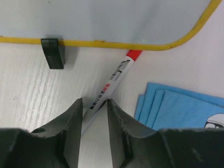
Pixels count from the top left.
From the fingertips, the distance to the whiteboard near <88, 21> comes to 0.075 m.
